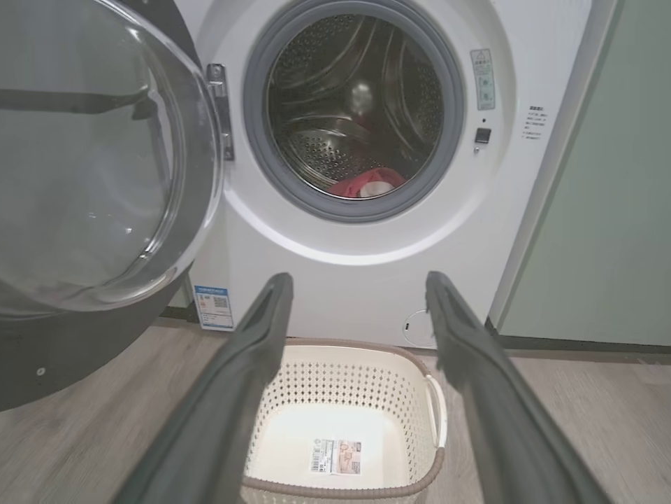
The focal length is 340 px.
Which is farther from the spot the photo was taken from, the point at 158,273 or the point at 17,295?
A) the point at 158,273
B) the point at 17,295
A
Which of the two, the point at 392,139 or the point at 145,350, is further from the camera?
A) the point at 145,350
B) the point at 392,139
A
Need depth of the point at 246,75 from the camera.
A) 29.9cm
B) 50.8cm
B
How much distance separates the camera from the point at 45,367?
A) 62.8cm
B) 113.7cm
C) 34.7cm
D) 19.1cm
C
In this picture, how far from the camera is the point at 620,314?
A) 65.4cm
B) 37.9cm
A
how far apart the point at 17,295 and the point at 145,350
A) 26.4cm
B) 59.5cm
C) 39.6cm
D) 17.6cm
B
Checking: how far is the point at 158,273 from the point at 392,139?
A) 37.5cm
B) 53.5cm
A
